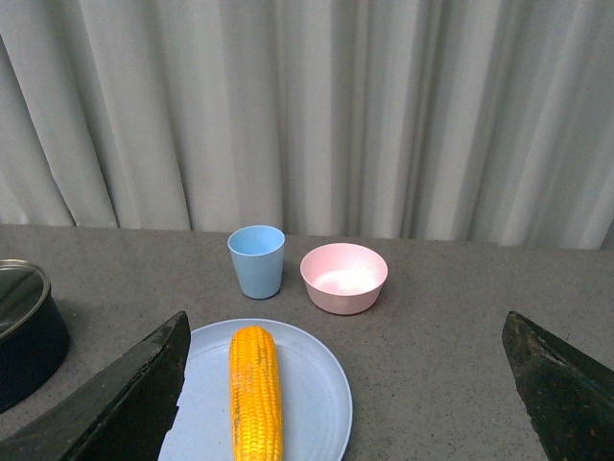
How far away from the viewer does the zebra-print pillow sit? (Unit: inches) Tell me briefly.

I'd need a view that shows the zebra-print pillow, and this one doesn't.

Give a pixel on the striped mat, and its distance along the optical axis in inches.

I can't see the striped mat here.

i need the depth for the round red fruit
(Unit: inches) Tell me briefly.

There isn't a round red fruit in this view.

